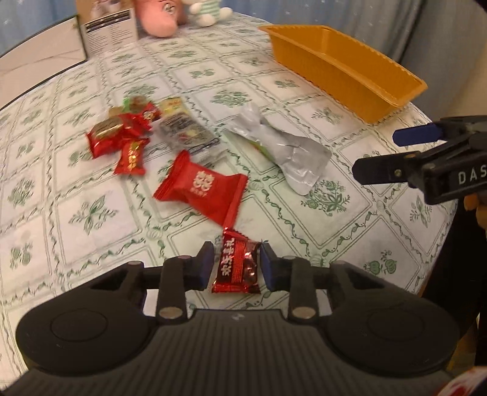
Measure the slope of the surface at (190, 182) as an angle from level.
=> About 18°
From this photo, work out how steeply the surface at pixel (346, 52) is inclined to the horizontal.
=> About 76°
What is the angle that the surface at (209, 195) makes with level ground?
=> About 41°
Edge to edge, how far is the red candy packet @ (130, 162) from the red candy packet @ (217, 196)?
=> About 3.5 cm
